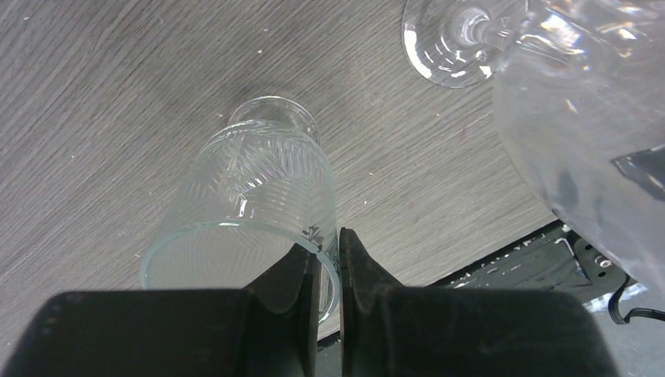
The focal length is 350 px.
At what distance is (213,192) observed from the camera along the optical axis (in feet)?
0.37

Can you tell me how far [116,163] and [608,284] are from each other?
0.40 meters

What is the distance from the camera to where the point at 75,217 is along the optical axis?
0.24 metres

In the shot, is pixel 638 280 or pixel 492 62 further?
pixel 638 280

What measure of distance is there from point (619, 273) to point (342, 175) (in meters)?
0.26

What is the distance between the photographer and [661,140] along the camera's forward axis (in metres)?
0.22

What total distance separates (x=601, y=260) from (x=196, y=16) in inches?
13.33

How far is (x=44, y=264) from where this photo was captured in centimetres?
26.1

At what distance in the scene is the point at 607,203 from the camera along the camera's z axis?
250mm

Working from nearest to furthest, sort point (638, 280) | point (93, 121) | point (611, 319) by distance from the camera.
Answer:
point (93, 121) → point (638, 280) → point (611, 319)

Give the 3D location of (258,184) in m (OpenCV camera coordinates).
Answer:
(-0.025, -0.001, 0.118)

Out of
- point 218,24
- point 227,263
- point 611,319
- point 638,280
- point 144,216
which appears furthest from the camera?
point 611,319

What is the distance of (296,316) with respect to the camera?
7.2cm

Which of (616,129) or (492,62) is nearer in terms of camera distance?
(492,62)

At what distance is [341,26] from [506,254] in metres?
0.22

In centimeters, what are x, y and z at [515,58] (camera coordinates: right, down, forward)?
(10.5, -7.4, 19.6)

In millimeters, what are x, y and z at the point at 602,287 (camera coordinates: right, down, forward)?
(239, 87, 301)

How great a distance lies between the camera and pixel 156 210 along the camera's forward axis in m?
0.24

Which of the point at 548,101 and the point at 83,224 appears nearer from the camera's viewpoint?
the point at 548,101

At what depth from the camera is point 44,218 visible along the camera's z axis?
0.24m

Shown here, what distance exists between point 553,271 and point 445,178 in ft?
0.48

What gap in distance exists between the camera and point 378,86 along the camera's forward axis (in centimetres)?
20.1

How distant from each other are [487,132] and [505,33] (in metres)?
0.06
